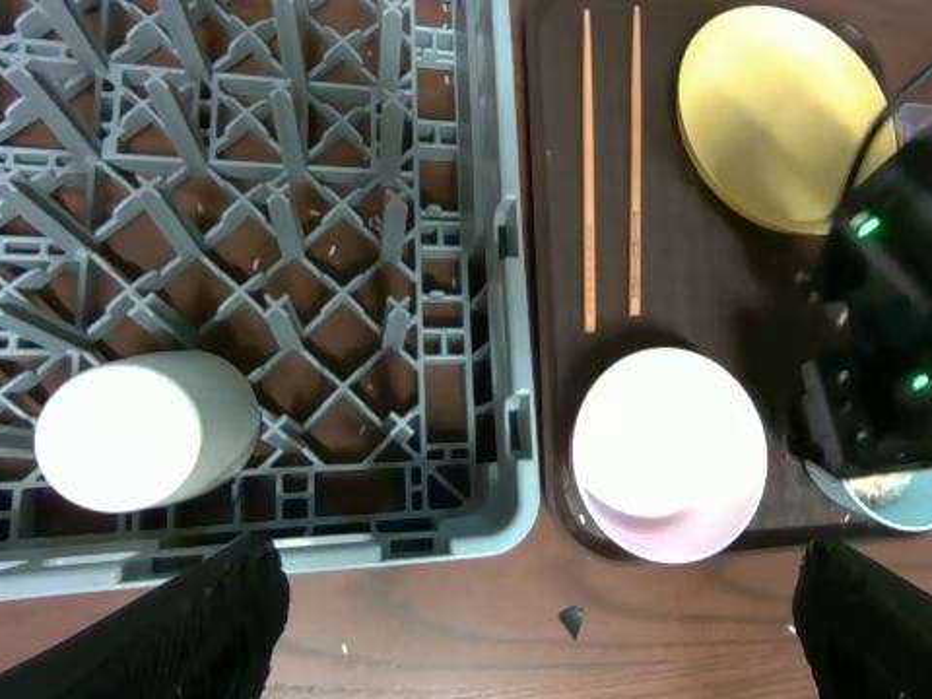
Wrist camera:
[request] What's the depth to the small white cup at pixel 146,432, in cm? Format: JSON
[reply] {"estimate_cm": 23.7}
[request] Before I do anything, I need to know how wide the small white cup at pixel 146,432 is. I need it in cm. Format: JSON
[reply] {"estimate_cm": 5.8}
[request] Looking at this picture, how long is the small white cup at pixel 146,432, in cm? Format: JSON
[reply] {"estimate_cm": 9.8}
